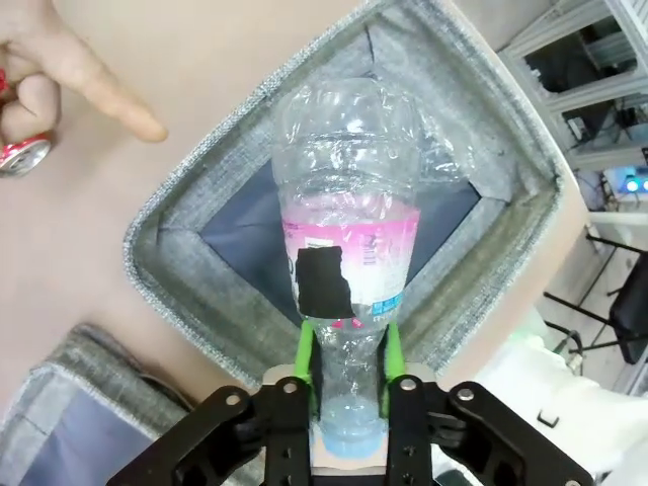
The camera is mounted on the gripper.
the bottle @ 349,182 distance to camera:
108 mm
the spot at pixel 251,409 distance to camera:
98 mm
the bottle @ 349,182 distance from the spot at pixel 502,221:
265 mm
more remote of the spot at pixel 388,402 and the spot at pixel 502,120:
the spot at pixel 502,120
measured depth of the spot at pixel 520,129:
267 mm
measured depth of the spot at pixel 502,221:
320 mm
